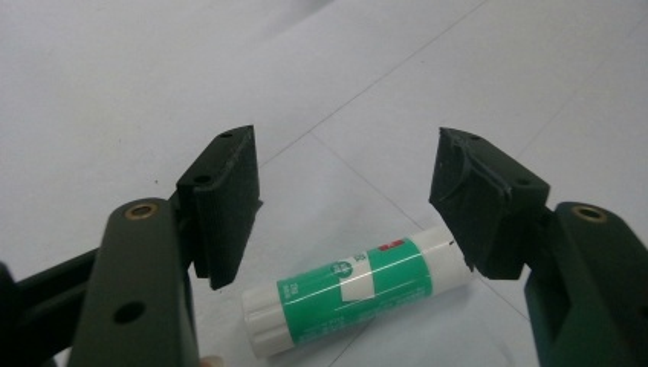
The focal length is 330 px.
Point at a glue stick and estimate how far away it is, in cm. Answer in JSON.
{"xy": [332, 297], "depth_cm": 12.2}
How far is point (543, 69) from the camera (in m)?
0.22
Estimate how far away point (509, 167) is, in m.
0.08
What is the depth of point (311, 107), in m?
0.20
